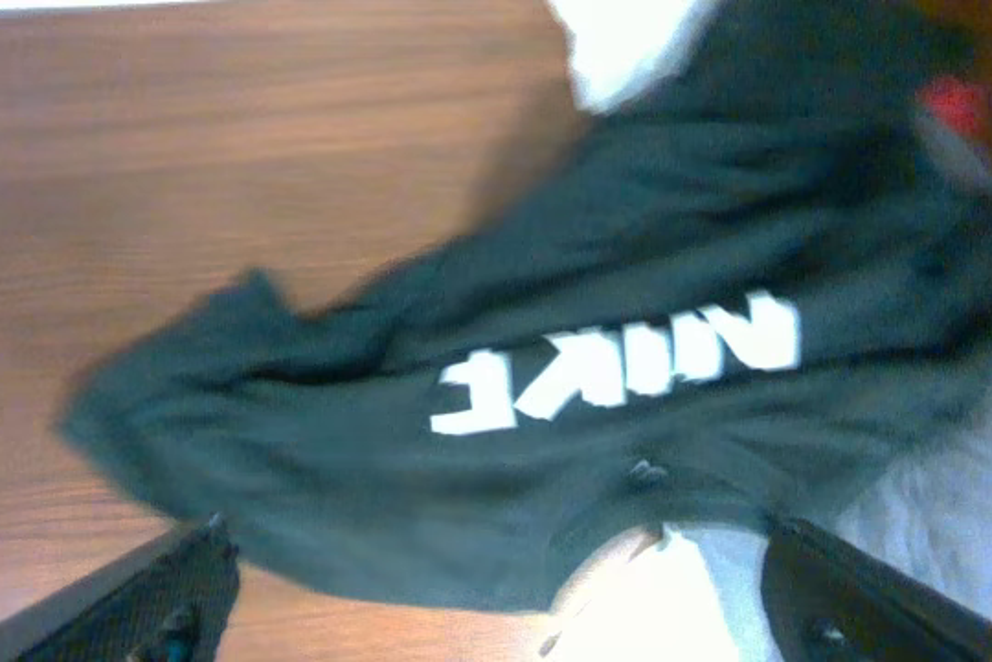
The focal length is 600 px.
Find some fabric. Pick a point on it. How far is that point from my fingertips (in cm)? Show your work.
Where the fingertips would meet: pixel (497, 548), depth ~ 9.5 cm
Fabric: pixel (721, 324), depth ~ 41.2 cm
Ahead = object depth - fingertip depth = 41.2 - 9.5 = 31.7 cm
Right of the fingertips ~ 15.4 cm
Down from the fingertips ~ -3.8 cm
Distance = sqrt(ahead**2 + right**2 + down**2) = sqrt(31.7**2 + 15.4**2 + (-3.8)**2) = 35.4 cm
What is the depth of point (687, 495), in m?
0.402
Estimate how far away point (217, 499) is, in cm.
41.3
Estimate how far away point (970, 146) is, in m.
0.462
